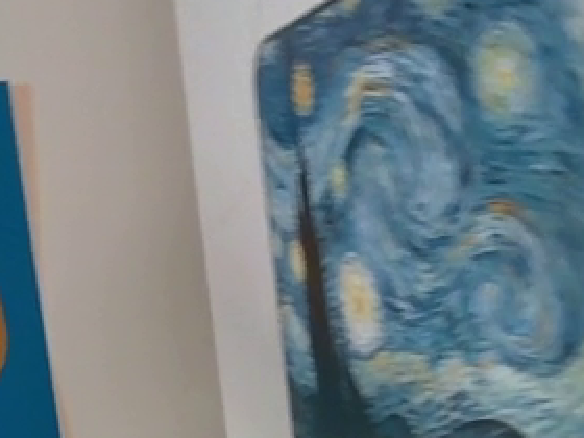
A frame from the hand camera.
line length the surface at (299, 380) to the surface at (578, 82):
15.1cm.
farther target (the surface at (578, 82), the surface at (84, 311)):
The surface at (84, 311).
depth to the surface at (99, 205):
71.8cm.
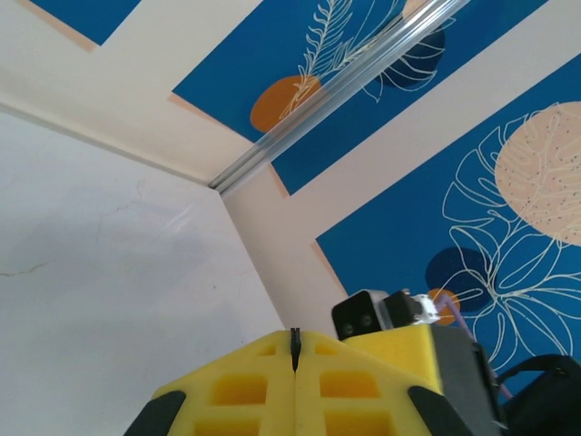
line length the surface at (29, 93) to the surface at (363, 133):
56.3cm.
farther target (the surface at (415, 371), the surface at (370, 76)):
The surface at (370, 76).
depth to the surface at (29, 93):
46.8cm.
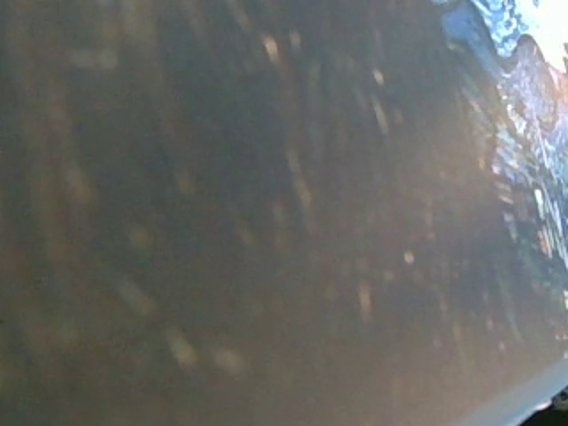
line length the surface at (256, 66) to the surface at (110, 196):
2.2cm.
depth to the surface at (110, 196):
5.2cm.
